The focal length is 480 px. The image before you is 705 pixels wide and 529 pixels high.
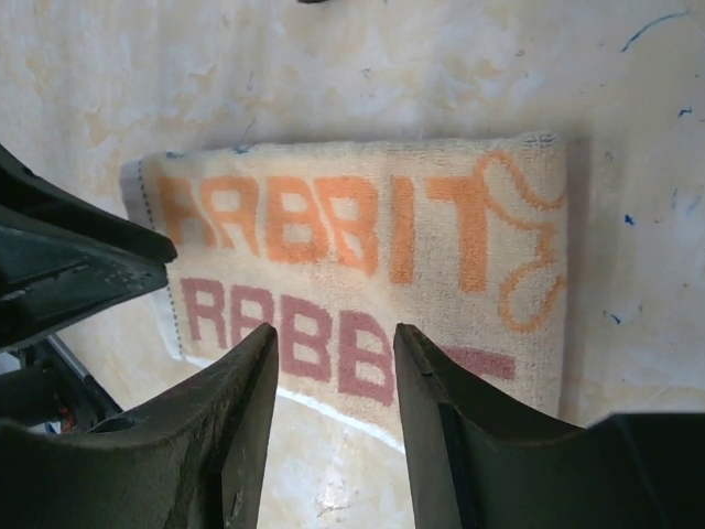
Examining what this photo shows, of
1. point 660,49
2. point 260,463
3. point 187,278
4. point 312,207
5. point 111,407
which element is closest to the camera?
point 260,463

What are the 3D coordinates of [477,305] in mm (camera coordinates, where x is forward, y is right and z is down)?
(173, 45, 15)

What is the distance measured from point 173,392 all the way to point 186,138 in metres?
0.25

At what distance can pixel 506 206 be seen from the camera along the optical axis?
158mm

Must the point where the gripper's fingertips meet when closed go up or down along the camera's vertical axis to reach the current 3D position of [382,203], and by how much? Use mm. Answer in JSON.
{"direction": "up", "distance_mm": 45}

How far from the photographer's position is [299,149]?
21.3 cm

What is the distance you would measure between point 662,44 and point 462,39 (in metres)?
0.07

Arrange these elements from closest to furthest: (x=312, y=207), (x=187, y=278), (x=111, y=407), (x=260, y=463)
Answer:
(x=260, y=463), (x=312, y=207), (x=187, y=278), (x=111, y=407)

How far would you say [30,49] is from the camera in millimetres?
430

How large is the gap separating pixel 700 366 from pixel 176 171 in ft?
0.83

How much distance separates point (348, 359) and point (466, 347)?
6.4cm

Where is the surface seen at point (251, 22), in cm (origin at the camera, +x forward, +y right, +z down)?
(24.9, -5.3, -12.7)

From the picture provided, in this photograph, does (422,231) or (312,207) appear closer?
(422,231)

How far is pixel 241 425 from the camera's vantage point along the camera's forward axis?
0.09 meters

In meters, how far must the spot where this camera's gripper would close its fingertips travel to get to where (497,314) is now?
0.06

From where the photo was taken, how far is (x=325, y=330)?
0.750ft

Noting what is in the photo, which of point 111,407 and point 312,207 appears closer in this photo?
point 312,207

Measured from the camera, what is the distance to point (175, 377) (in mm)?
361

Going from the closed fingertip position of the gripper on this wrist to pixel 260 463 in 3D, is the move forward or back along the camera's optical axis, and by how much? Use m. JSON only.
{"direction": "back", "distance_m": 0.034}

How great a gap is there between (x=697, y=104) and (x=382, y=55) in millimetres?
118

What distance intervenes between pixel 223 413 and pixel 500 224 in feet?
0.37

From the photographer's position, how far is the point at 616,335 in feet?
0.54

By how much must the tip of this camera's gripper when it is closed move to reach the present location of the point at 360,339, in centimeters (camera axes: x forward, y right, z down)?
(6.7, 0.8, 1.3)

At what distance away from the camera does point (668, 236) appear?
150 mm

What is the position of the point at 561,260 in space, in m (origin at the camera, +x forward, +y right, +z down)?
(0.156, 0.069, -0.001)

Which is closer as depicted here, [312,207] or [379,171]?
[379,171]

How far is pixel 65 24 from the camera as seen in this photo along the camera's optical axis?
14.90 inches
